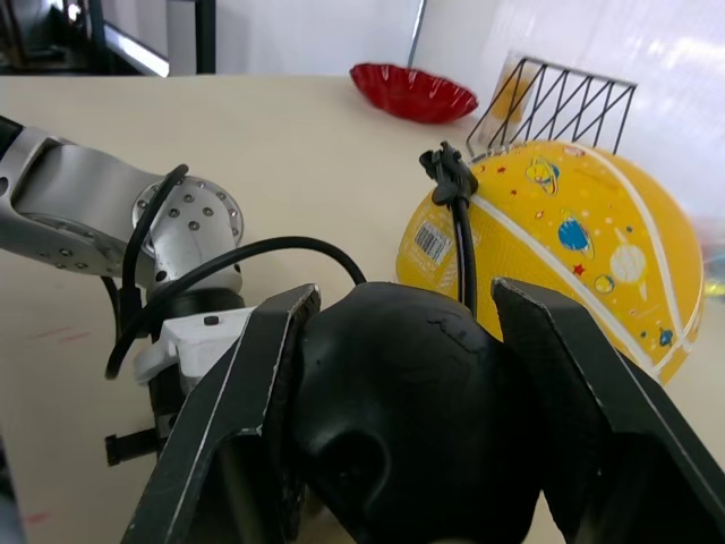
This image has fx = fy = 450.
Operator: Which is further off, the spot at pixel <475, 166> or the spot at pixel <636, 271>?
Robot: spot at pixel <475, 166>
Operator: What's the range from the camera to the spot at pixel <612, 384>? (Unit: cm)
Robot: 6.1
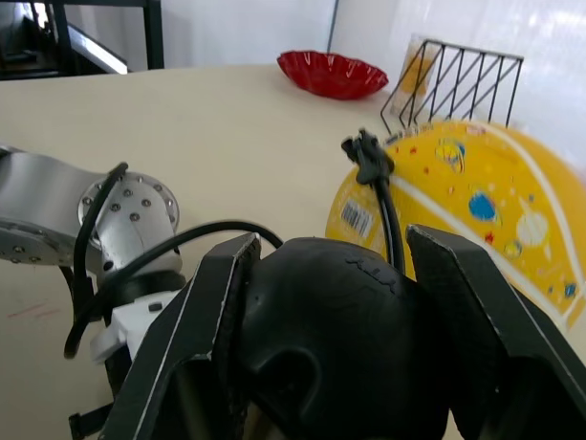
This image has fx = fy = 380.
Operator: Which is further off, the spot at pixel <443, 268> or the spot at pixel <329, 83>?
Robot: spot at pixel <329, 83>
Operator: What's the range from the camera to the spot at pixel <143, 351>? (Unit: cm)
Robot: 6.1
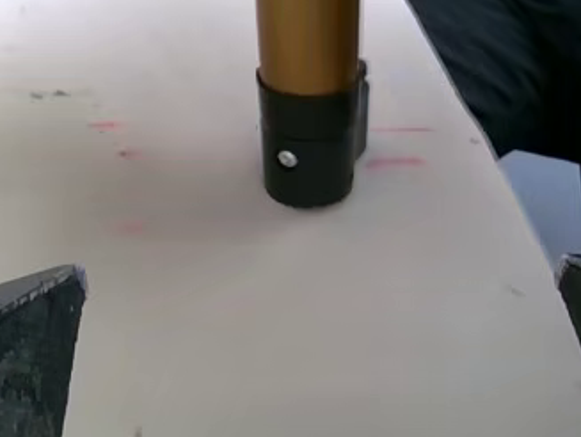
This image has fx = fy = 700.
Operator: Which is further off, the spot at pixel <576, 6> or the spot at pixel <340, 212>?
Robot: spot at pixel <576, 6>
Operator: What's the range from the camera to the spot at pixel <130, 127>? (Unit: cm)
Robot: 25.4
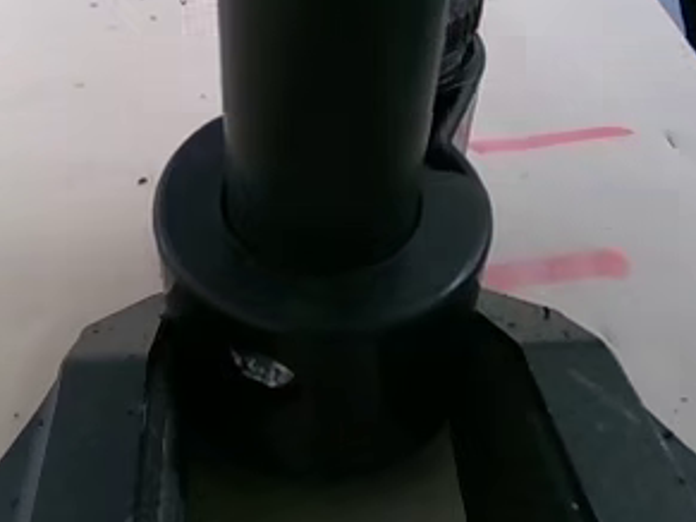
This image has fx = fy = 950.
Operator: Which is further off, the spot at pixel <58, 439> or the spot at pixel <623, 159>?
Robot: spot at pixel <623, 159>
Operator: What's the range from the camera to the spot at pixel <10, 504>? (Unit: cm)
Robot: 6.6
